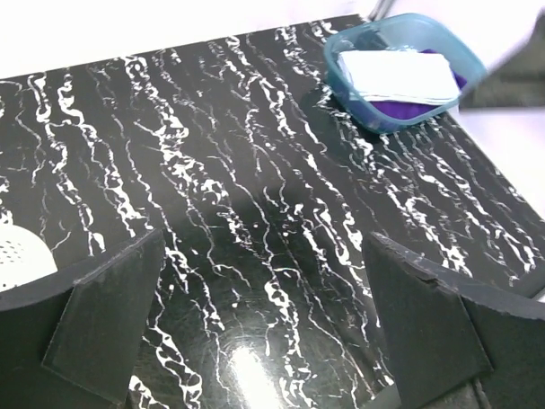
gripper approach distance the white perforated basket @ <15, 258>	5.1 in
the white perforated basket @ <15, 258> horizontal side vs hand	left
